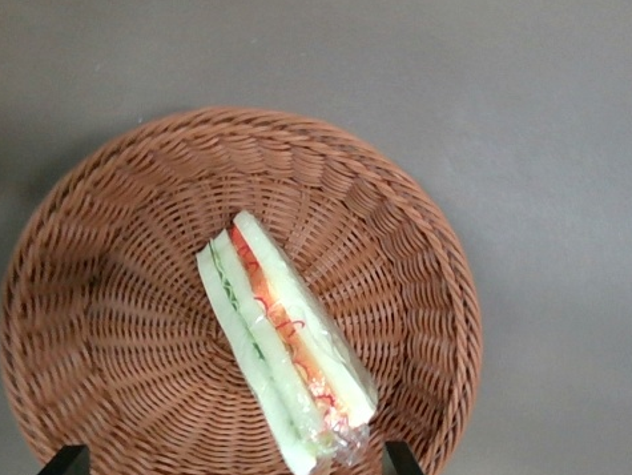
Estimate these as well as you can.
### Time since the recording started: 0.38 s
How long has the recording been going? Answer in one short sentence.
It has been going for 0.38 seconds.

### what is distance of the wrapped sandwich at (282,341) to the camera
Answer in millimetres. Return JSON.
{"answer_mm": 267}

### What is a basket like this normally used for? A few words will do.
Holding or serving food and small items

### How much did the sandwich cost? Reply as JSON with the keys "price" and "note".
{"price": null, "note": "I can't tell the price from the photo."}

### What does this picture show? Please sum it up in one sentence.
A plastic-wrapped sandwich lies in a round brown wicker basket on a plain grey surface, with the dark tips of a gripper at the bottom edge.

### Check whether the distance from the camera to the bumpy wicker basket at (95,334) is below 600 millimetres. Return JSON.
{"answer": true}

